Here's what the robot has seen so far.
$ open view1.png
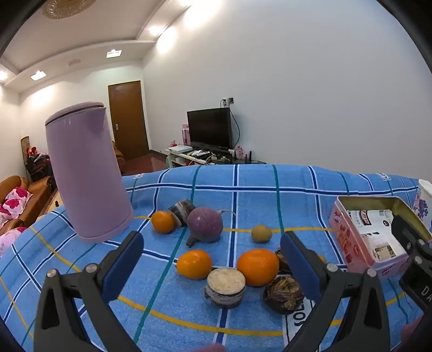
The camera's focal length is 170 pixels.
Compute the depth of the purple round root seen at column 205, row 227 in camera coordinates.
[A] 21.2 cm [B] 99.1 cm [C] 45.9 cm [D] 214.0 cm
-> A
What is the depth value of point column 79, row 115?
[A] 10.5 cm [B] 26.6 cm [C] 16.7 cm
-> C
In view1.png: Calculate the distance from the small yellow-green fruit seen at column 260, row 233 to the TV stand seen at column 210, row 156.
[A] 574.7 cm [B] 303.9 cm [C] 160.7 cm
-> C
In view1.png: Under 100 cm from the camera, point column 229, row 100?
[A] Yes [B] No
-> B
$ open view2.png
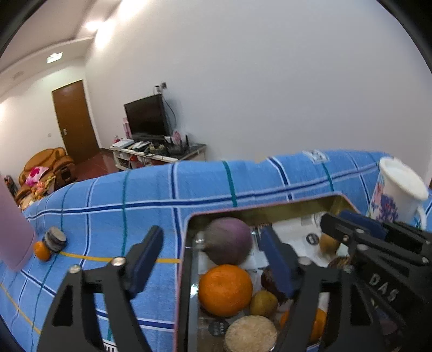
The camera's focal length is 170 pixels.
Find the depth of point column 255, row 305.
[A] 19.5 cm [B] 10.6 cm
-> B
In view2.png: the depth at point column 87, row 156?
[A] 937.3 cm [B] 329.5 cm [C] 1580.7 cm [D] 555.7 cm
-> B
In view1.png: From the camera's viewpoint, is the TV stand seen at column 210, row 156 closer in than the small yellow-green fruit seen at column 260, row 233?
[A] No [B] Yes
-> A
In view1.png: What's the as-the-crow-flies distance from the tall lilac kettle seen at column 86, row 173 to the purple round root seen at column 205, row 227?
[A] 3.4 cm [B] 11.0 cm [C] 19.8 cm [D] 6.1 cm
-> C
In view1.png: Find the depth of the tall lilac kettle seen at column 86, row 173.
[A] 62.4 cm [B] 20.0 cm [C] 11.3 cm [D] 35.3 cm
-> B
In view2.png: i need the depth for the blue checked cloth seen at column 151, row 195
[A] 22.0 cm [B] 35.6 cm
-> A
